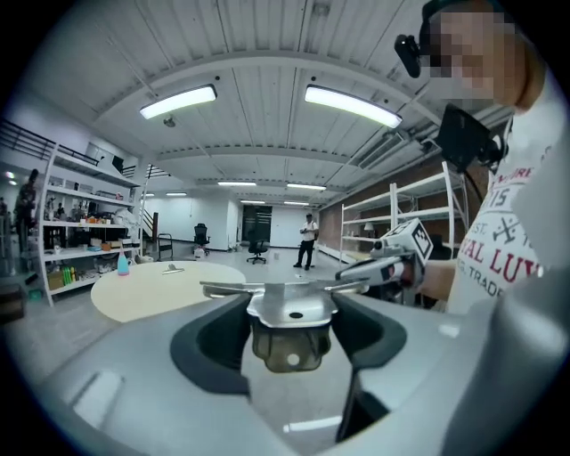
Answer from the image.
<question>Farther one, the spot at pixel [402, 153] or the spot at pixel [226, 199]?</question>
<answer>the spot at pixel [226, 199]</answer>
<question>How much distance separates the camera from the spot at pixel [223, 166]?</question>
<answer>The camera is 11.0 ft from the spot at pixel [223, 166].</answer>
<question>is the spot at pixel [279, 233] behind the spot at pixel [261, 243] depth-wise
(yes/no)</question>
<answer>Yes</answer>
